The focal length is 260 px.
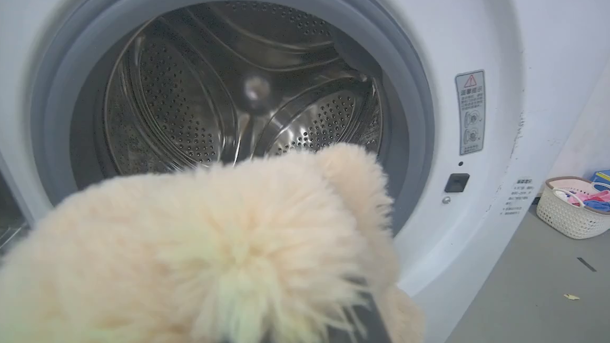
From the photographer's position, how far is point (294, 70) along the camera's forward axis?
1.754ft

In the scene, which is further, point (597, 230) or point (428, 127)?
point (597, 230)

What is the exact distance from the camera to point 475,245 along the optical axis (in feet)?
0.95

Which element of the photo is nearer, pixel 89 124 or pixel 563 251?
pixel 89 124

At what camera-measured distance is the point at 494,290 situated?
70.7 centimetres

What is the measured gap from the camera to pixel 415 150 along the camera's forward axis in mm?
232

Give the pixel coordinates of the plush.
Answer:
(217, 260)

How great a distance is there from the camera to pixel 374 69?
0.740 feet

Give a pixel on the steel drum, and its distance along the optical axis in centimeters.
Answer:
(217, 107), 54.7 centimeters

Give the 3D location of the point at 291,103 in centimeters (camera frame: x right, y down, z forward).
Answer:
(-3.2, -15.3, 57.5)

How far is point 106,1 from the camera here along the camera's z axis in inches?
5.96

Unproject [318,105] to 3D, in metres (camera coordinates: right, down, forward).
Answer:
(0.029, -0.153, 0.589)

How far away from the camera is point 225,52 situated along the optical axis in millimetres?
492

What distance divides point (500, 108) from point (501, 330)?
0.68 metres

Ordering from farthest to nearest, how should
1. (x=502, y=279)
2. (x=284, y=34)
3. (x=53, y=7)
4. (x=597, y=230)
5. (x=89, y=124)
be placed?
1. (x=597, y=230)
2. (x=502, y=279)
3. (x=284, y=34)
4. (x=89, y=124)
5. (x=53, y=7)

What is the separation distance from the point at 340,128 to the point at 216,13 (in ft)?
1.13

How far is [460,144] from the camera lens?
9.46 inches

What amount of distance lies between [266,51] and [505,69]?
16.31 inches

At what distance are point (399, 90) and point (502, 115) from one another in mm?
107
